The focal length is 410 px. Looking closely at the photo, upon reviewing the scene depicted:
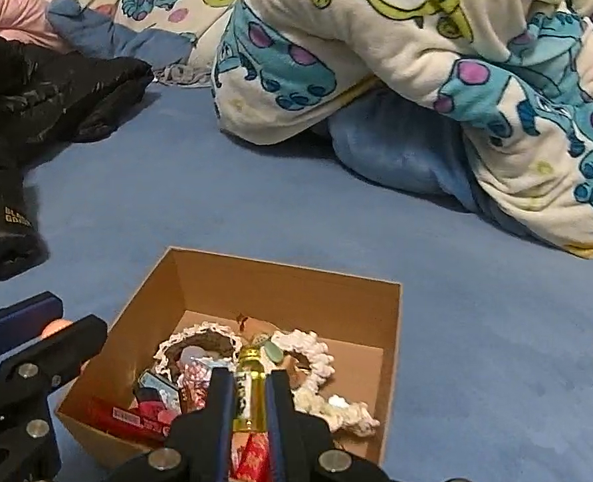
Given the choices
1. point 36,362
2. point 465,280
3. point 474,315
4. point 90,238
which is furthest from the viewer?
point 90,238

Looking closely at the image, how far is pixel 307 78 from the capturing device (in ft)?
1.686

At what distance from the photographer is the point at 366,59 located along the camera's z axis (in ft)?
1.406

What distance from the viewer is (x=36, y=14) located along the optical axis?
834 millimetres

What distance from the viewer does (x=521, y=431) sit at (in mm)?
277

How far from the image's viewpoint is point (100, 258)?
1.467 ft

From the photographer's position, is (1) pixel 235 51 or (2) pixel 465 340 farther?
(1) pixel 235 51

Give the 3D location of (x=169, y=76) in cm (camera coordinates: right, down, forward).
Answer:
(-32.6, -44.6, 99.6)

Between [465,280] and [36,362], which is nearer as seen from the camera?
[36,362]

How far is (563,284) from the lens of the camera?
1.387 feet

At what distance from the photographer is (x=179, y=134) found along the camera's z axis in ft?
2.428

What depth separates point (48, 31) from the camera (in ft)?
2.894

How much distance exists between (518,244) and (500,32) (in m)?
0.267

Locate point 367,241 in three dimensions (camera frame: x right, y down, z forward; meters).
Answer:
(0.085, -0.001, 0.484)

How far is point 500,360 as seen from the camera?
33.8cm

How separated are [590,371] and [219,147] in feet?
2.096

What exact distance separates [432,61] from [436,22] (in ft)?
0.165

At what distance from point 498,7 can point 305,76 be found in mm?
269

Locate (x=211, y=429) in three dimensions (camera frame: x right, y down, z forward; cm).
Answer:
(-2.0, 4.5, 8.8)

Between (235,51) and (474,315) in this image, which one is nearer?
(474,315)

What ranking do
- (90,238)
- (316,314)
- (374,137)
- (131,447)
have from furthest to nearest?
(374,137), (90,238), (316,314), (131,447)

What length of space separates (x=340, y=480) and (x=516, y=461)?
28.2 cm

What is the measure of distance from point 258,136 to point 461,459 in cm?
54.0
